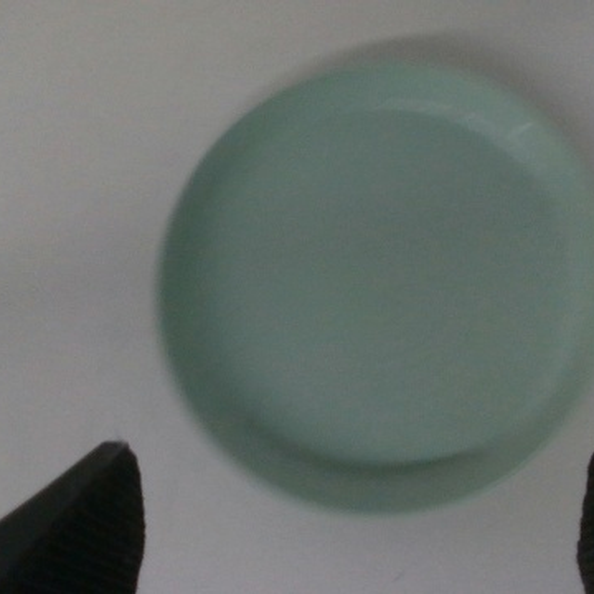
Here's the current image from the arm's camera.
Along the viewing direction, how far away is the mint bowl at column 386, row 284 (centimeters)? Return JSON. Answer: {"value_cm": 32.2}
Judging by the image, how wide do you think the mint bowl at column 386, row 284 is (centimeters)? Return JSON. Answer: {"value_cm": 19.6}
